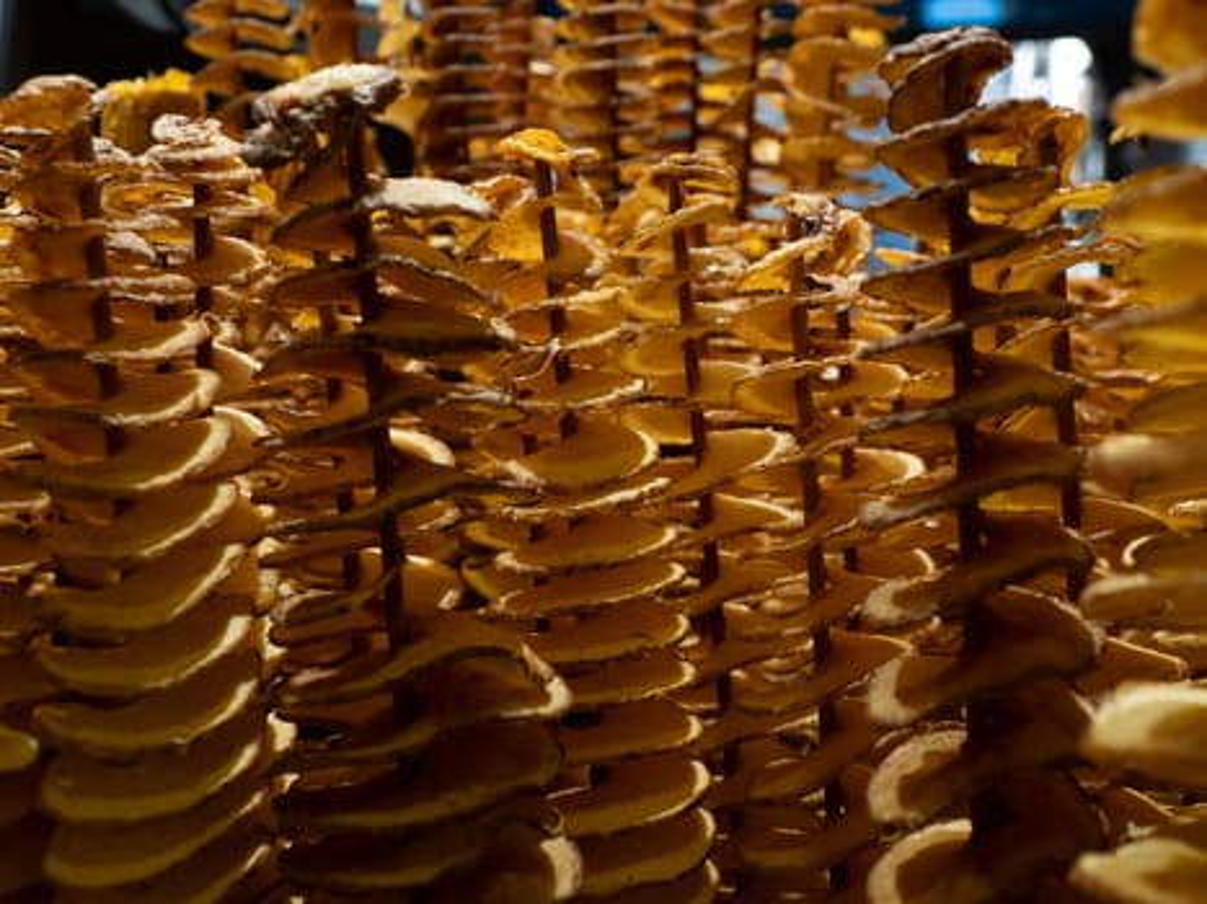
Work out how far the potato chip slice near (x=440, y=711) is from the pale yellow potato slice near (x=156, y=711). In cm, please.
They're about 6.2 cm apart.
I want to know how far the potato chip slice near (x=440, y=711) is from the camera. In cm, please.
That's 54.4 cm.
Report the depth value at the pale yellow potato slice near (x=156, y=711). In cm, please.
Somewhere near 55.0 cm.
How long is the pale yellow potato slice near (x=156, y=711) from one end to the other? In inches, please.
That's around 1.8 in.
